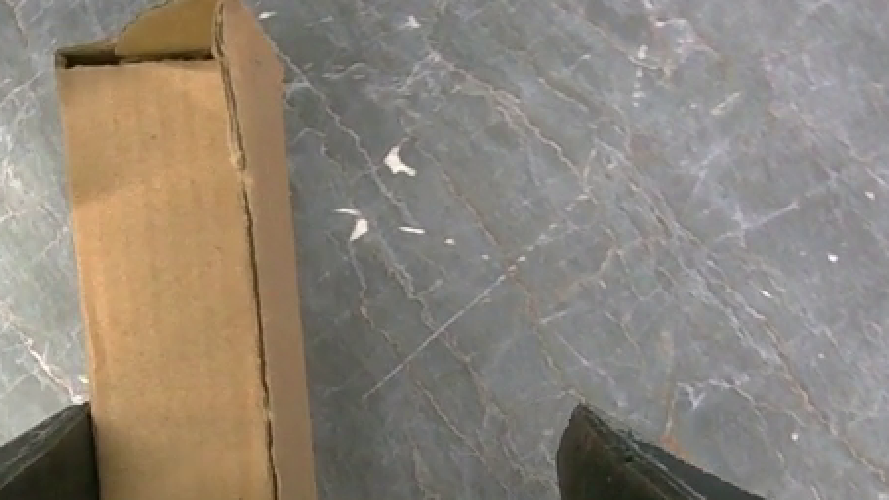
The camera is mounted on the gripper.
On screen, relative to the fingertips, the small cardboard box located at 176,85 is higher.
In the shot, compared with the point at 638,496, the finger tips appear higher.
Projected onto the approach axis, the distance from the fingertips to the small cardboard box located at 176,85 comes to 1.5 inches.
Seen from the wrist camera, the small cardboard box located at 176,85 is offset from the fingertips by 1.0 inches to the left.
